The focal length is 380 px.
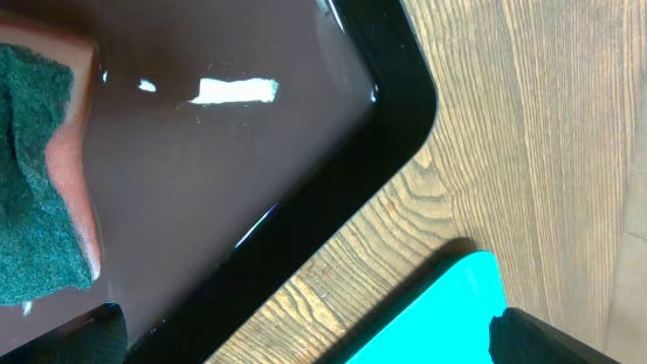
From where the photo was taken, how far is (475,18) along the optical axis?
23.2 centimetres

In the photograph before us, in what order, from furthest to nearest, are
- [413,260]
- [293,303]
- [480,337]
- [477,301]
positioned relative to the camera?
[480,337]
[477,301]
[413,260]
[293,303]

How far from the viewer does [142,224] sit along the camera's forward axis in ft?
0.558

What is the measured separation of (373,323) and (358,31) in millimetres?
235

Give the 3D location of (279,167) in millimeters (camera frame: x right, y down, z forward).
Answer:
(-23, -7, 196)

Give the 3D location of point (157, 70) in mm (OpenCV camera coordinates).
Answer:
(-65, -44, 147)

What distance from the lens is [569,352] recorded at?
7.0cm

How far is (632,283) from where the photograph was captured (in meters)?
0.628

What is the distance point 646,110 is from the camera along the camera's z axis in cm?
40.6

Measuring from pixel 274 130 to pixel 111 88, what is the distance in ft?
0.238

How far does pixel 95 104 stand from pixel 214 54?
0.050 metres

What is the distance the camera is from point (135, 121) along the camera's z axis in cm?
15.1

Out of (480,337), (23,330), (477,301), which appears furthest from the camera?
(480,337)

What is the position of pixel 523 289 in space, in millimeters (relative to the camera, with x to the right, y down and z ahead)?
(242, 131, 464)

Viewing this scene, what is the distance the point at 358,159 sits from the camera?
20.0 centimetres

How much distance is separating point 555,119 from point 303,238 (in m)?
0.266

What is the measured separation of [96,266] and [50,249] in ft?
0.063

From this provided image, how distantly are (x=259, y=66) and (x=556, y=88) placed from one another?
0.259 meters

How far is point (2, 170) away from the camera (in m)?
0.111

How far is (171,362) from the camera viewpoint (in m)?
0.182

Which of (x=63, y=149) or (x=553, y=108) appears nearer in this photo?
(x=63, y=149)

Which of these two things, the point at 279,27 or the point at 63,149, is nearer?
the point at 63,149

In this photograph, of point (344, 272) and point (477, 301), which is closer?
point (344, 272)
